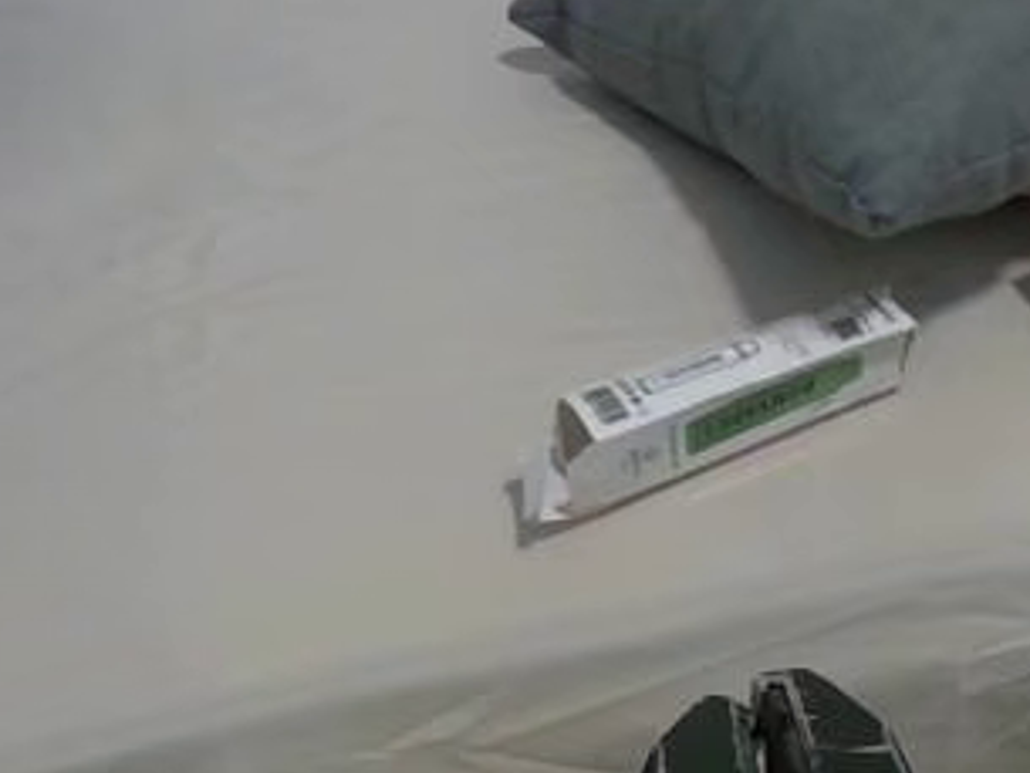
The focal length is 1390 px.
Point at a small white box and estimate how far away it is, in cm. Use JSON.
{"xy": [717, 406], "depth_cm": 48.3}
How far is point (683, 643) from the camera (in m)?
0.469
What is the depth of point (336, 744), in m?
0.464
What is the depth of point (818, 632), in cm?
47.2
